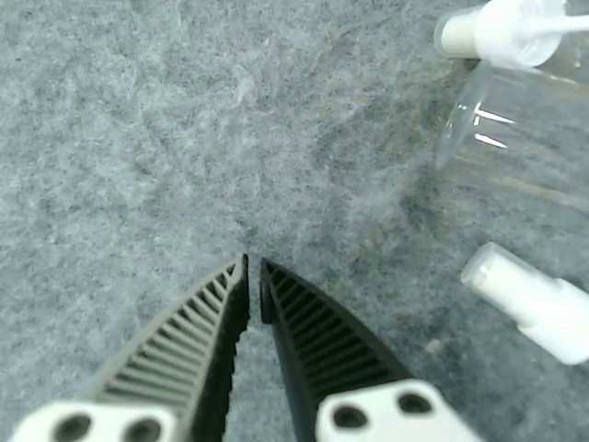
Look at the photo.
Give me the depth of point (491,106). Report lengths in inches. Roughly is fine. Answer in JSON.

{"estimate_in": 6}

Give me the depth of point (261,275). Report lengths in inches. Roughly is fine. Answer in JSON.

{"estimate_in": 5}

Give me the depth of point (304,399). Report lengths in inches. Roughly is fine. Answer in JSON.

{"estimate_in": 3}

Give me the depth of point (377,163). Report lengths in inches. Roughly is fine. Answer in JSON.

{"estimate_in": 6}

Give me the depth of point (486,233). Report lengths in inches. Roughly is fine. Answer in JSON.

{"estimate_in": 6}

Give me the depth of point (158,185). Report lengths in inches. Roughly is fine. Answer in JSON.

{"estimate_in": 6}

